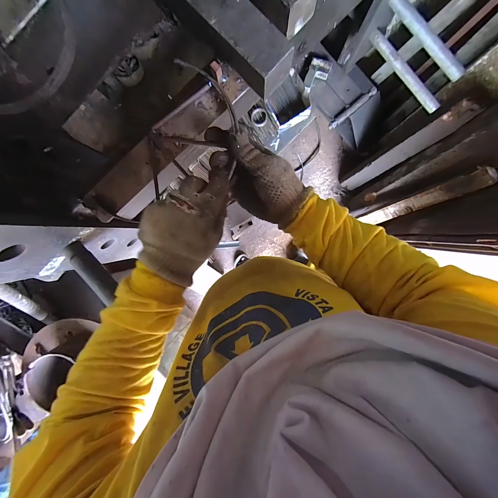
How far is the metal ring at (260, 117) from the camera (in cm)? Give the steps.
Edge pixels: (259, 107), (259, 127)
Actual span ≈ 7.3 cm
Span in pixels = 127 − 107 = 20 px
Focal length ≈ 230 px
Depth = focal length × actual span ÷ span in pixels = 230 × 7.3 ÷ 20 = 84.0 cm
